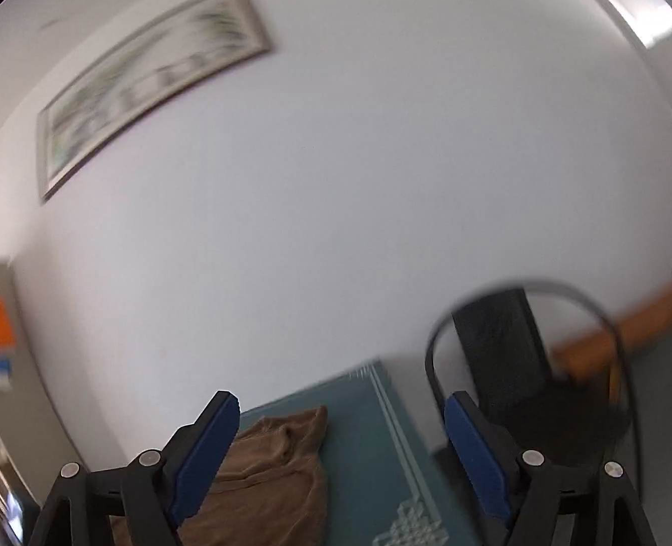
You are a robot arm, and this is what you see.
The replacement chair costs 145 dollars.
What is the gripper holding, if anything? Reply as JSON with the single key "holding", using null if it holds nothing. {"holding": null}
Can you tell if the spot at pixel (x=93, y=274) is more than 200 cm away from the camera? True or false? false
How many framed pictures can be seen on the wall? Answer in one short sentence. There is one framed picture on the wall.
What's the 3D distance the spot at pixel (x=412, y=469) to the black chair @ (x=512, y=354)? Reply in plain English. I'd say 63.3 cm.
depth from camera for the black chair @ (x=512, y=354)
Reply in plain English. I'd estimate 80.0 cm.
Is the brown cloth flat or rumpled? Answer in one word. Rumpled
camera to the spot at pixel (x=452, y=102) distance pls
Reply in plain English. Close to 80.1 cm.
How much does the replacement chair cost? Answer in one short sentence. The replacement chair costs 145 dollars.
